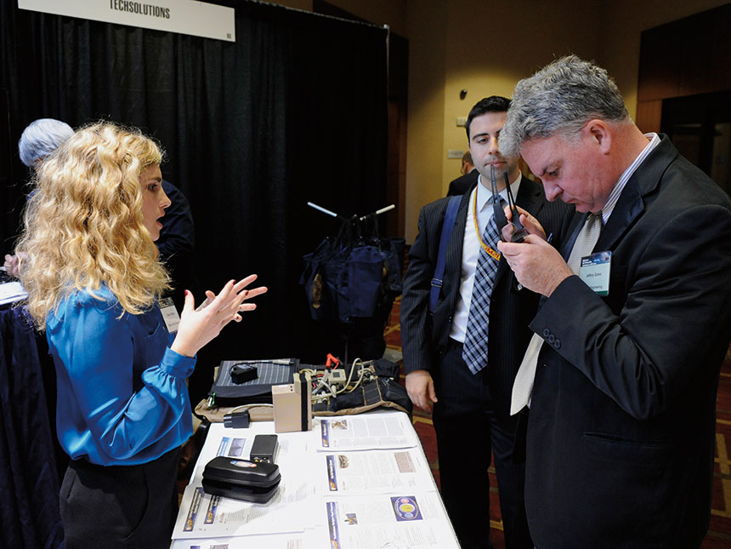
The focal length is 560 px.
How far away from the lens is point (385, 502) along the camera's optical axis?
123cm

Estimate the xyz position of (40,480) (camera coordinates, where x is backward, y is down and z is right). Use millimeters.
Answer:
(-2026, 735, -1161)

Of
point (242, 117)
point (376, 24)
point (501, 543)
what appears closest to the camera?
point (501, 543)

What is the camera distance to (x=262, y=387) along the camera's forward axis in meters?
1.72

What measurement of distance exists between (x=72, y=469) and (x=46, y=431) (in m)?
0.92

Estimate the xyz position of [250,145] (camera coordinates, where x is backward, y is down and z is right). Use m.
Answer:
(-3.36, -0.77, -0.69)

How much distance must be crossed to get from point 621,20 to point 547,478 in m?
8.46

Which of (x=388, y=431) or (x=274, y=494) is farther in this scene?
(x=388, y=431)

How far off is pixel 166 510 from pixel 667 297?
117 cm

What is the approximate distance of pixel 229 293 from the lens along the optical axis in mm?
1242

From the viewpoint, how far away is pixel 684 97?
22.5 ft

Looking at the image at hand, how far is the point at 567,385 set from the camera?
3.71 feet

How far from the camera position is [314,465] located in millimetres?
1383

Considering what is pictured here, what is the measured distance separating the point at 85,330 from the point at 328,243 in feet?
7.56

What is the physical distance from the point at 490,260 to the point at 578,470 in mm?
736

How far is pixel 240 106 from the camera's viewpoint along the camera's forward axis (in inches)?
131

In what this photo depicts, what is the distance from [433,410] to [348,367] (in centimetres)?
33

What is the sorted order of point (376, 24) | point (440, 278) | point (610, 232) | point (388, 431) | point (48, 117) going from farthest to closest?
point (376, 24) > point (48, 117) > point (440, 278) > point (388, 431) > point (610, 232)

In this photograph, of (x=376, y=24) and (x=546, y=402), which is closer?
(x=546, y=402)

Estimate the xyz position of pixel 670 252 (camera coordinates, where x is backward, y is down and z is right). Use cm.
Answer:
(-95, -4, 52)

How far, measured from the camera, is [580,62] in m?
1.11

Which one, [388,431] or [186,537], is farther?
[388,431]

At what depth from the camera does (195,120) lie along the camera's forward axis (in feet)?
10.5
